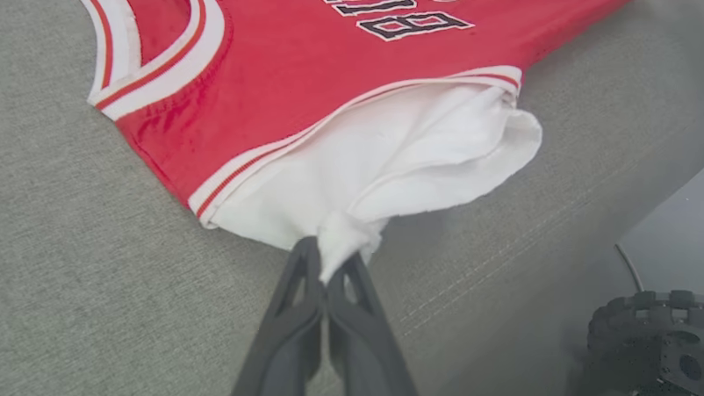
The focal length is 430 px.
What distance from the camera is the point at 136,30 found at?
9.63 inches

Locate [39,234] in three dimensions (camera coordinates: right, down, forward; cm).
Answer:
(-13.4, 1.5, 18.0)

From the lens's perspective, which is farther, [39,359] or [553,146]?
[553,146]

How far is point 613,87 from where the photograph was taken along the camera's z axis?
0.32 m

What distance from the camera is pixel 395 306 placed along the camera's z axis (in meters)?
0.21

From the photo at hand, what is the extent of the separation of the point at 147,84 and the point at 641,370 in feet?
1.70

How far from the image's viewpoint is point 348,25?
27.2cm

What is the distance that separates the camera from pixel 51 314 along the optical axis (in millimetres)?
167

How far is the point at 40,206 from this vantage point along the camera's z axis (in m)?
0.18

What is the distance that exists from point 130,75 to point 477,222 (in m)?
0.20

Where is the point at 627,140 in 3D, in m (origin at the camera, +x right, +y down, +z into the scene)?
(0.192, -0.041, 0.304)

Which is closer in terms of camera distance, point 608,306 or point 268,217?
point 268,217

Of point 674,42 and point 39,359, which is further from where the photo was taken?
point 674,42

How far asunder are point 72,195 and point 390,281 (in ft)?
0.50

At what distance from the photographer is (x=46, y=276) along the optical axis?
0.567 feet

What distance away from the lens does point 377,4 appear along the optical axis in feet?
0.95

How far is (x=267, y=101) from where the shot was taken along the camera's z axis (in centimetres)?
23.0

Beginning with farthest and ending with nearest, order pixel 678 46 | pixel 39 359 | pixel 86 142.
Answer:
pixel 678 46, pixel 86 142, pixel 39 359

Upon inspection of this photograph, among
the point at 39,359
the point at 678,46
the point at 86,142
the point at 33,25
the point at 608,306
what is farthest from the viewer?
the point at 608,306

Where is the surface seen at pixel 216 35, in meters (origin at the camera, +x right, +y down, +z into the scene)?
(-0.076, -0.091, 0.243)

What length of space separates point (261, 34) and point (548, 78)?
0.634ft

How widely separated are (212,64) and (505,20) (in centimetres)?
19.5

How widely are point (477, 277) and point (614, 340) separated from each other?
36.5 cm
